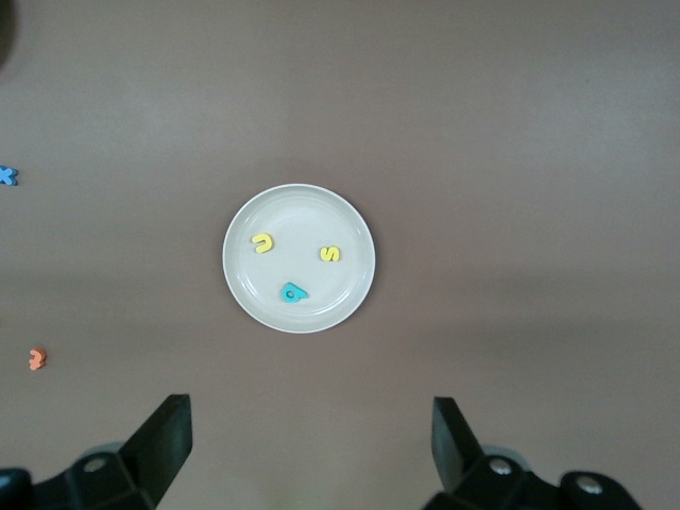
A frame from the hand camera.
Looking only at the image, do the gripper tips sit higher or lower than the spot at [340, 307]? lower
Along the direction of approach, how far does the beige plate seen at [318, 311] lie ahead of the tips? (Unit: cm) 39.6 cm
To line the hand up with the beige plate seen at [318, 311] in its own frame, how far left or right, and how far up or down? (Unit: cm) left 1.9 cm, down 6.2 cm
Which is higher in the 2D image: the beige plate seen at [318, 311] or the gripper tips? the beige plate seen at [318, 311]
